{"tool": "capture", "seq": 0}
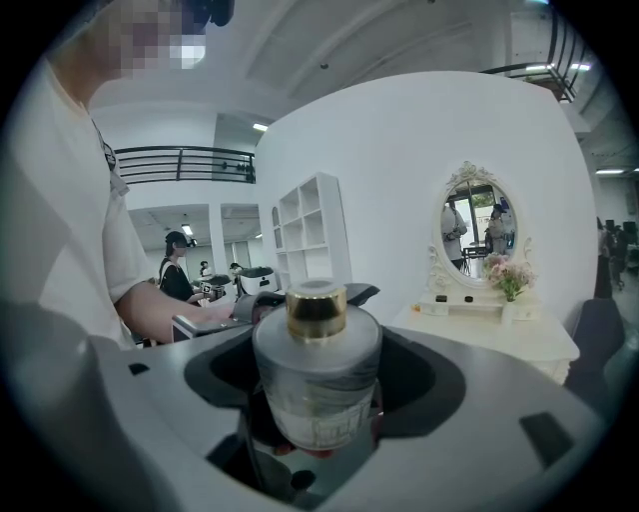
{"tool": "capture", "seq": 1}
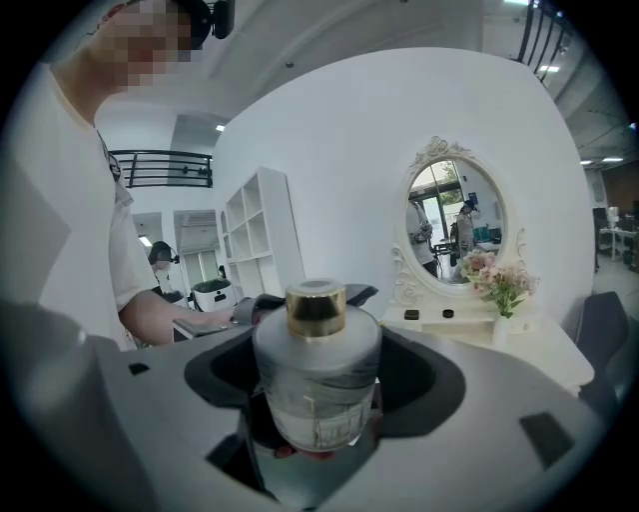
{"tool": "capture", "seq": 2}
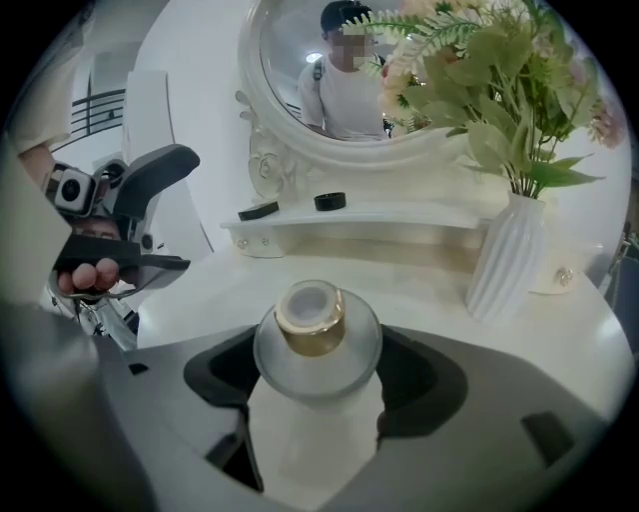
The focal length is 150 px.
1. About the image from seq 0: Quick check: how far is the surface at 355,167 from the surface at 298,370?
1.47 m or so.
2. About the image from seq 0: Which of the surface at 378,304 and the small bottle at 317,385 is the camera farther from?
I think the surface at 378,304.
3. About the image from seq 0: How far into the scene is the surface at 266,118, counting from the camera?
The surface at 266,118 sits about 3.15 m away.
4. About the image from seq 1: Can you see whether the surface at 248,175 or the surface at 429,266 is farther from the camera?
The surface at 248,175 is the farther one.
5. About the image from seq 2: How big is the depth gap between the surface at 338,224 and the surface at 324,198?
Something like 0.11 m.
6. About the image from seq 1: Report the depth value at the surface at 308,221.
Roughly 1.11 m from the viewpoint.
